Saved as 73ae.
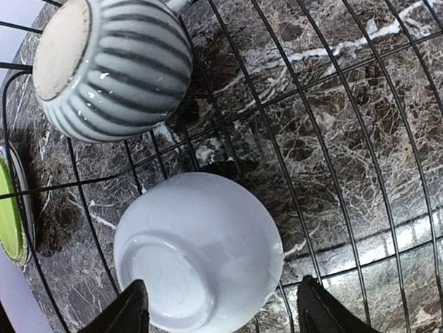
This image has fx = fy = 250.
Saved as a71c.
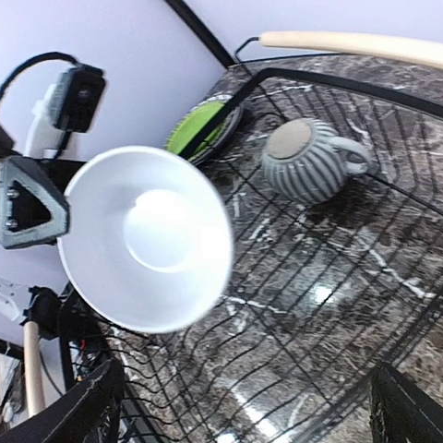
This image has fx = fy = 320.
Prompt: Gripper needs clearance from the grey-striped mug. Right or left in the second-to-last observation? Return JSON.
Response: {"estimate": "right"}

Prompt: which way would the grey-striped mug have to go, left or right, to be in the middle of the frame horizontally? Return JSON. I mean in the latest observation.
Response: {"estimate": "left"}

